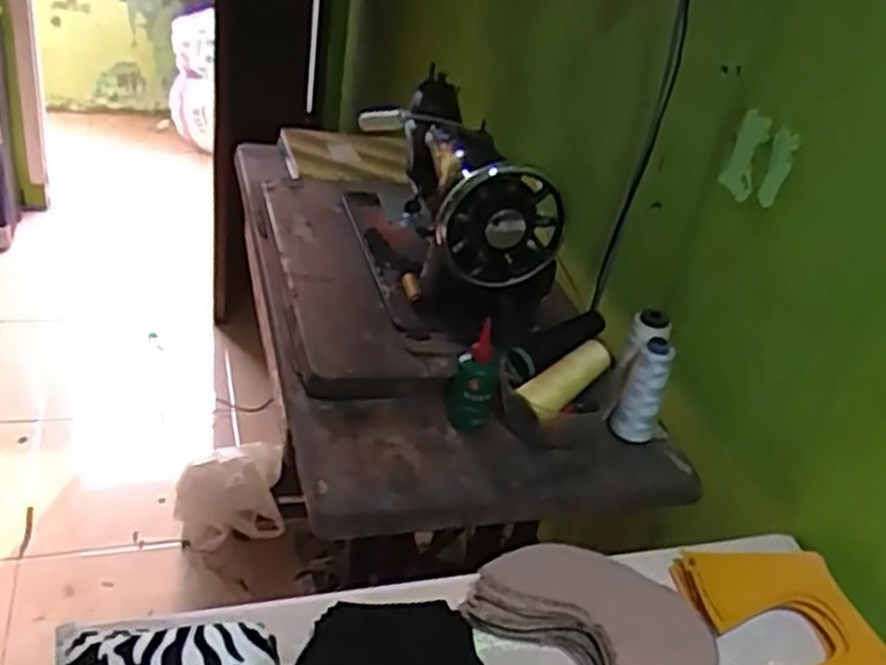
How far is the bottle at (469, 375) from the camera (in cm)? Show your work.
Opposite edges: (488, 318), (457, 430)
Physical size ≈ 11.7 cm
Apparent size = √((488 - 457)² + (430 - 318)²) = 116 px
Focal length ≈ 850 px
Depth = focal length · physical size / apparent size = 850 · 11.7 / 116 = 85.7 cm
